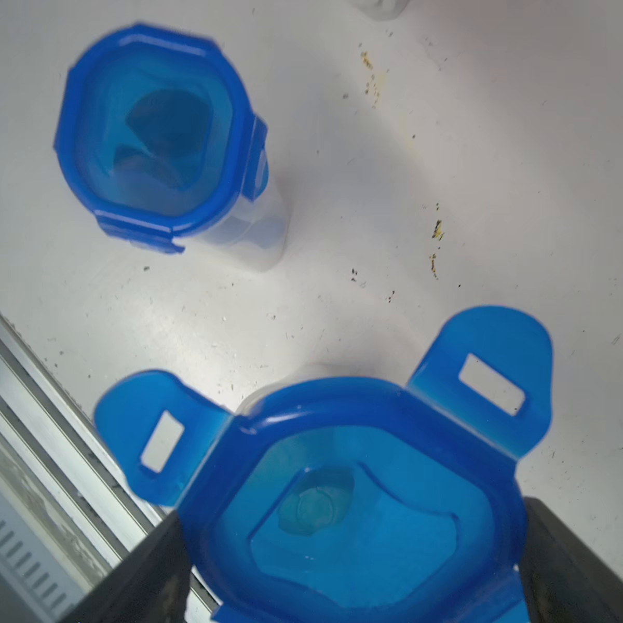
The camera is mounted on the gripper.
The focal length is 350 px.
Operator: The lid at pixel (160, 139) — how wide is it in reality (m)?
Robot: about 0.08 m
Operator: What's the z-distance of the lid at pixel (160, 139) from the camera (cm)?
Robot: about 16 cm
